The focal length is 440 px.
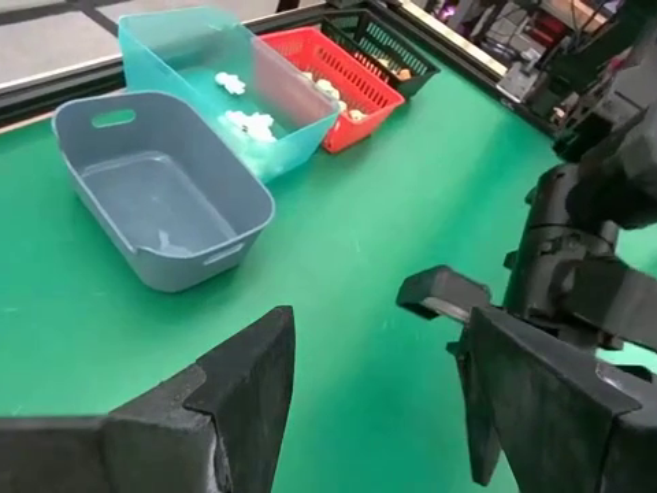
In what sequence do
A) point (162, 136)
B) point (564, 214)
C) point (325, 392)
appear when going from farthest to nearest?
point (162, 136) → point (325, 392) → point (564, 214)

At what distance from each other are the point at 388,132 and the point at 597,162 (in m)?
0.356

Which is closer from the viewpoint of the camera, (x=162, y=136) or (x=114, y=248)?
(x=114, y=248)

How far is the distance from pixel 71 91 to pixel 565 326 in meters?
0.426

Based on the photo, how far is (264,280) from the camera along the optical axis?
0.363m

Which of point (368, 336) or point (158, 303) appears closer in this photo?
point (158, 303)

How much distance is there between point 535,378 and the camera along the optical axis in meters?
0.076

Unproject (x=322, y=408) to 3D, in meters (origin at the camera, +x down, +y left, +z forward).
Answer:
(0.115, 0.004, 0.314)

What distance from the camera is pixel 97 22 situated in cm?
187.3

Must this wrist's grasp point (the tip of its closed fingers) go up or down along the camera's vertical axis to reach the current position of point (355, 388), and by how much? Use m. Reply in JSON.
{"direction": "down", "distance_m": 0.087}

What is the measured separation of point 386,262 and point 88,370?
264 millimetres

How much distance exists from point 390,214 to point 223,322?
0.227 metres

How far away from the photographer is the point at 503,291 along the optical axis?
47.4 centimetres

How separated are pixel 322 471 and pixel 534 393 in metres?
0.247

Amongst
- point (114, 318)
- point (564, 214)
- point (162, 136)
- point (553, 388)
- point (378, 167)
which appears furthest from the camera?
point (378, 167)

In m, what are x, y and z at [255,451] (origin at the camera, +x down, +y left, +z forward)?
(0.036, 0.013, 0.077)

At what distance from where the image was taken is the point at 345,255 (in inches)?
16.32

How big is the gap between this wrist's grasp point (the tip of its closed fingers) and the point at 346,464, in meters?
0.227

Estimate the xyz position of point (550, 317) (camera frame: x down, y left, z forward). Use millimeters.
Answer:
(41, -128, 250)

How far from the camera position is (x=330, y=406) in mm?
318

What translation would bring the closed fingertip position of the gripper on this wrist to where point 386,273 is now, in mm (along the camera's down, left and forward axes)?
(5, -42, 312)

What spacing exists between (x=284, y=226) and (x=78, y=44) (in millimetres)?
1790

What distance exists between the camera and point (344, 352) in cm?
35.0

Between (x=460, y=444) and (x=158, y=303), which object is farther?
(x=460, y=444)

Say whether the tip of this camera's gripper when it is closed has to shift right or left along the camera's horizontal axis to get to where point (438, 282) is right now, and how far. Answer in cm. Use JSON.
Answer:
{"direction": "right", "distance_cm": 4.5}

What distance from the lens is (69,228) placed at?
324 millimetres

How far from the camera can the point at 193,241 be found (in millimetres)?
354
